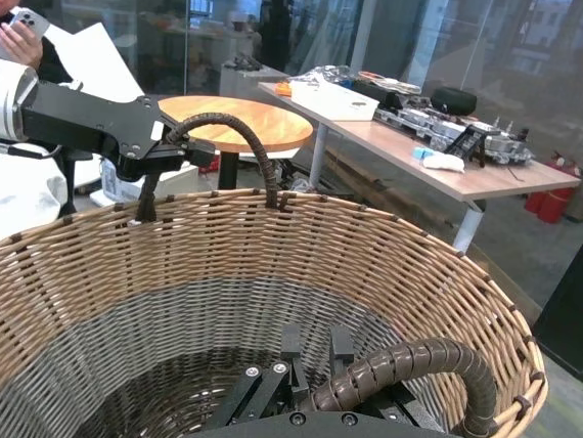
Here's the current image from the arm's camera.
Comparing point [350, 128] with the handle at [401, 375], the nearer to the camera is the handle at [401, 375].
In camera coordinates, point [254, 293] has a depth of 0.43m.
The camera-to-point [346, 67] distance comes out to 2.07m.
